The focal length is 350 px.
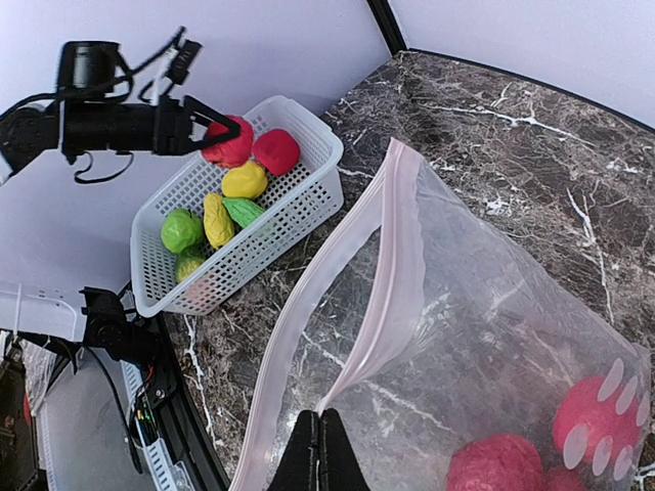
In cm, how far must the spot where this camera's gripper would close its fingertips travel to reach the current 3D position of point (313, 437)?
1.3

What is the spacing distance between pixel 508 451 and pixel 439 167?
36.0 centimetres

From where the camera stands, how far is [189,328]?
50.8cm

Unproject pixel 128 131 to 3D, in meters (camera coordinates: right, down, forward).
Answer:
(-0.207, -0.125, 0.330)

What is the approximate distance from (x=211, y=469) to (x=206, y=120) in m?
0.43

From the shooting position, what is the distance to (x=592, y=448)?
0.546ft

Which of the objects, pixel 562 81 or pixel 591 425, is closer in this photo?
pixel 591 425

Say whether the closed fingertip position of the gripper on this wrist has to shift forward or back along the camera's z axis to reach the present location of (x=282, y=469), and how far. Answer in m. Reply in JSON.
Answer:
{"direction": "back", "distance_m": 0.029}

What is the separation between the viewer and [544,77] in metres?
0.44

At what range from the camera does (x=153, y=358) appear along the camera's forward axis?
19.35 inches

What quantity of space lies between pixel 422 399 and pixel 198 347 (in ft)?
1.07

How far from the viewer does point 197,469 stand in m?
0.37

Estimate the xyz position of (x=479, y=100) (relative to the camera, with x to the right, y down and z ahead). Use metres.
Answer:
(0.252, -0.228, 0.478)

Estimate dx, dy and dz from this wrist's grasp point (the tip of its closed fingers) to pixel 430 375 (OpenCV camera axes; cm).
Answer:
(11.1, 7.7, 22.6)

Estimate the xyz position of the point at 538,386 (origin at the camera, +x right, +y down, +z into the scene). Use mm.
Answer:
(204, 129, 262)

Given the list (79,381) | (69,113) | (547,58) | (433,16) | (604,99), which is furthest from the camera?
(79,381)

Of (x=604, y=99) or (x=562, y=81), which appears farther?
(x=562, y=81)

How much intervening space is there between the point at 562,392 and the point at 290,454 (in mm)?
303

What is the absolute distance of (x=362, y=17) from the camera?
0.63 m

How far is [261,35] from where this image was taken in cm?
55.5

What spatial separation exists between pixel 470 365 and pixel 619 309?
0.547 ft

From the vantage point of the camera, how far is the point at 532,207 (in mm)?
354

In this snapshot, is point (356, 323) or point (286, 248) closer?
point (356, 323)

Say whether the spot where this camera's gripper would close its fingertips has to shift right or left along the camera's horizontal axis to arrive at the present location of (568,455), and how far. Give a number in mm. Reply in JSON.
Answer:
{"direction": "right", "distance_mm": 185}

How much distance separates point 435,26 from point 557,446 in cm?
68.5

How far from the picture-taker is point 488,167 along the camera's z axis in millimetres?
410

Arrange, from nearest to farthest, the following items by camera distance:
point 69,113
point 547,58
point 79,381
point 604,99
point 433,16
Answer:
point 69,113, point 604,99, point 547,58, point 433,16, point 79,381
